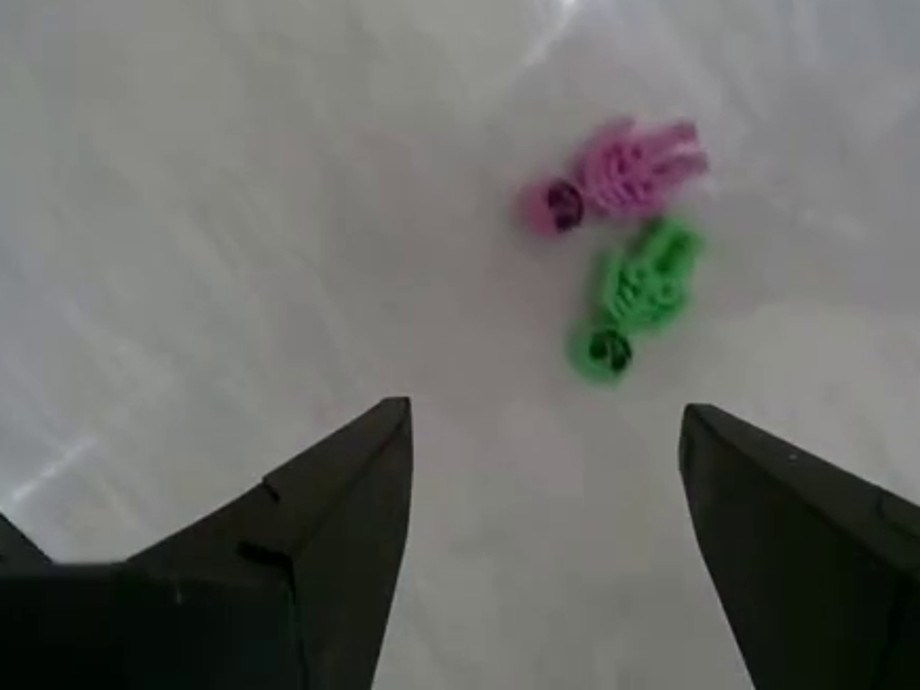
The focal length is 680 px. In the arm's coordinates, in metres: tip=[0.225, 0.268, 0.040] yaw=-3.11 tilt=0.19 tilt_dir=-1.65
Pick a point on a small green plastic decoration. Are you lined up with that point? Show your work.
Small green plastic decoration: at (642, 296)
Going straight down, the gripper lands at: (530, 370)
Error right in the image ≈ 0.023 m
Error up in the image ≈ 0.017 m
Image right, in the arm's axes = (cos(yaw), sin(yaw)) = (cos(-3.11), sin(-3.11)) = (-1.000, -0.032)
Image up, in the arm's axes = (-sin(yaw), cos(yaw)) = (0.032, -1.000)
Move = error right · image right + error up · image up = 0.023 · (-1.000, -0.032) + 0.017 · (0.032, -1.000) = (-0.022, -0.018) m
Target = tip + move = (0.225, 0.268) + (-0.022, -0.018) = (0.203, 0.250) m
Distance to move = √((-0.022)² + (-0.018)²) = 0.028 m
Lined up (within 0.02 m)? 0.028 ≥ 0.02, so no
